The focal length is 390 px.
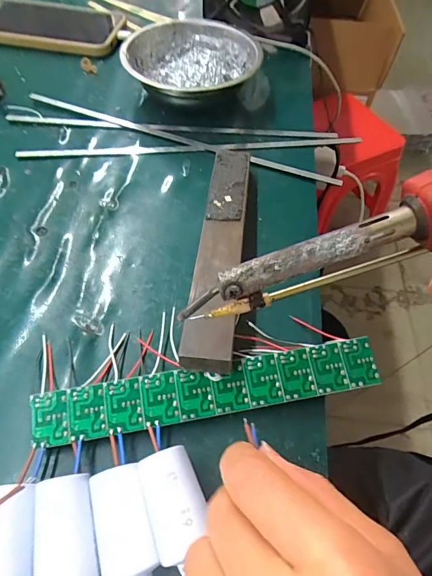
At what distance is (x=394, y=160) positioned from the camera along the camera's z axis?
95.6cm

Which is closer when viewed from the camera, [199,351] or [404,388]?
[199,351]

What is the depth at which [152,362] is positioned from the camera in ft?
0.778

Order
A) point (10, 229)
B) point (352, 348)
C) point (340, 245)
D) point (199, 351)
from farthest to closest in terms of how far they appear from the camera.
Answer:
1. point (10, 229)
2. point (352, 348)
3. point (199, 351)
4. point (340, 245)

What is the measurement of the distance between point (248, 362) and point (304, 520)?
11.0 centimetres

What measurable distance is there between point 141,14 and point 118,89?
0.634 ft

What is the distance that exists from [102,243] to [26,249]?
0.054m

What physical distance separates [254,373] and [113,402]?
7.8 cm

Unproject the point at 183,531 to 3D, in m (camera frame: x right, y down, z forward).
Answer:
(-0.014, 0.101, 0.161)

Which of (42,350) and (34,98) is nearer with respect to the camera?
(42,350)

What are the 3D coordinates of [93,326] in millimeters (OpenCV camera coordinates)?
(-77, 24, 245)

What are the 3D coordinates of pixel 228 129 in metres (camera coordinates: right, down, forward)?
(0.012, -0.144, 0.353)

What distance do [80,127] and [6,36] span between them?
19.4 cm

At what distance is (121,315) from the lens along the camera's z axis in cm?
25.0

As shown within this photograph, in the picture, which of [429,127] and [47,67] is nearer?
[47,67]

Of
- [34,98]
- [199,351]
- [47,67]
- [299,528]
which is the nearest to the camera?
[299,528]

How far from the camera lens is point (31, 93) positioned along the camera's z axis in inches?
15.02

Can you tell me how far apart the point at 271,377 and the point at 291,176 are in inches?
7.16

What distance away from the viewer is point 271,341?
0.235 metres

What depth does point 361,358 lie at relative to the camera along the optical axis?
0.732 feet

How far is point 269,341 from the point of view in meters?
0.235

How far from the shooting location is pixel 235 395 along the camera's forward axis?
0.696ft

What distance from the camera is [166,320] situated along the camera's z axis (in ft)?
0.800
